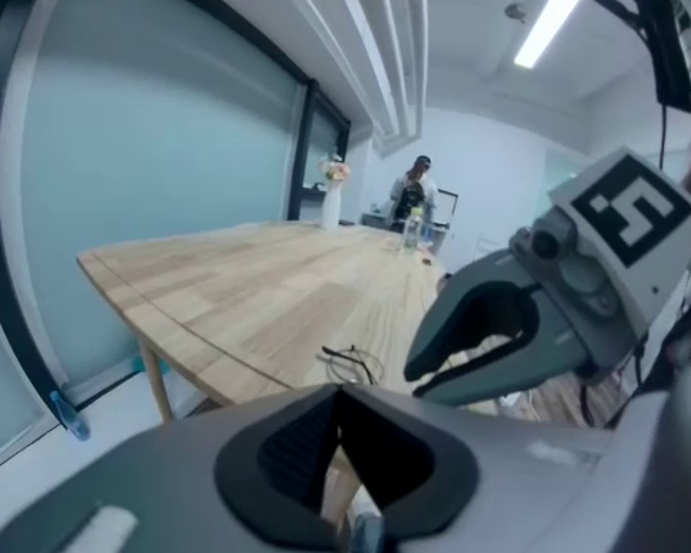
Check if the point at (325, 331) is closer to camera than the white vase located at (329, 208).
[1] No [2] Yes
2
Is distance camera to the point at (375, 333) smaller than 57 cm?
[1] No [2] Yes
2
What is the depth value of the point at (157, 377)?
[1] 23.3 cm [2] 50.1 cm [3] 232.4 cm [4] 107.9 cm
2
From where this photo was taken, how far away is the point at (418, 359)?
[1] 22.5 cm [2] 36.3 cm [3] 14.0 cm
3
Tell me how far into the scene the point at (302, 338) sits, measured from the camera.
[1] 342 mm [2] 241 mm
2
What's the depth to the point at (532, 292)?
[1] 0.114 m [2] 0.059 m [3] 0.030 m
1
